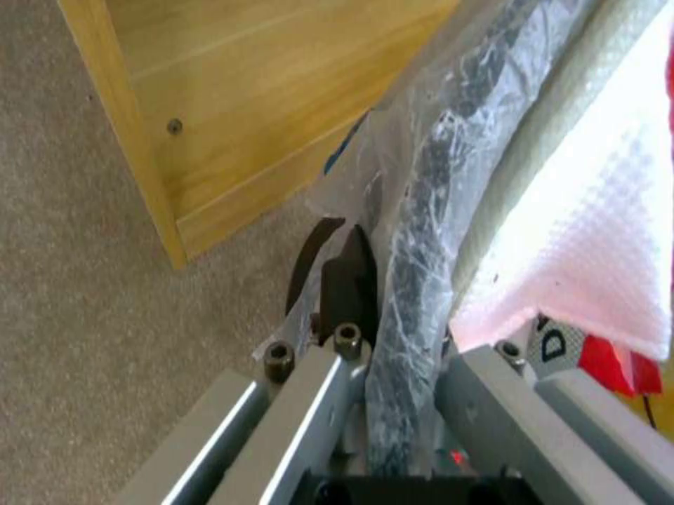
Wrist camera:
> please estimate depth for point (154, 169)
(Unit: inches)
approximately 9.3 inches
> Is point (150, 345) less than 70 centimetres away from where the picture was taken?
yes
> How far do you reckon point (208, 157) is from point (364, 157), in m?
approximately 0.242 metres
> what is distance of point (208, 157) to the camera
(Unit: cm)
approximately 33.0 centimetres
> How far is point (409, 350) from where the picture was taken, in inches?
approximately 3.5 inches
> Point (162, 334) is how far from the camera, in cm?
approximately 37.1 centimetres
